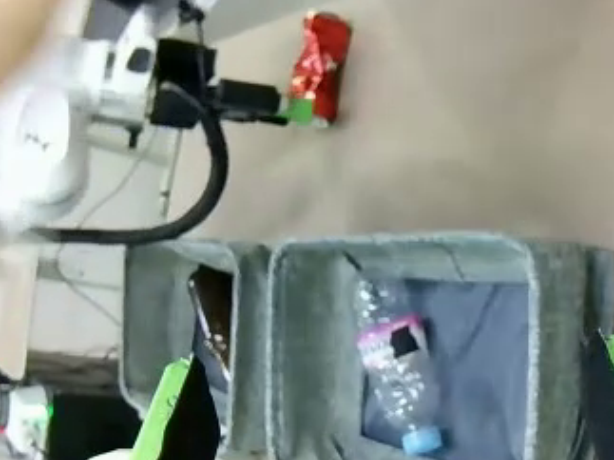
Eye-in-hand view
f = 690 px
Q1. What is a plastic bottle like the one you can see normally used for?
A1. It is normally used for holding water or another drink.

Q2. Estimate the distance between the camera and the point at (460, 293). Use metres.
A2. 0.58

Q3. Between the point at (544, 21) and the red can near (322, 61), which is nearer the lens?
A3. point at (544, 21)

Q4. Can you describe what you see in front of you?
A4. A white robot arm with a black gripper is next to a crushed red can on a beige surface. Below it are grey fabric-like bins, one holding a clear plastic bottle with a blue cap and another holding a dark brown item. Black and bright green gripper fingers show at the bottom and right edges of the view.

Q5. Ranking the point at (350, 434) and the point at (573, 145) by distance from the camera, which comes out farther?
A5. point at (350, 434)

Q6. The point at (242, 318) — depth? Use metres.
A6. 0.69

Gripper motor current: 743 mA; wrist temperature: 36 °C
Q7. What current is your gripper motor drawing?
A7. My gripper motor is drawing 743 mA.

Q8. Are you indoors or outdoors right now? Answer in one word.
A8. Indoors

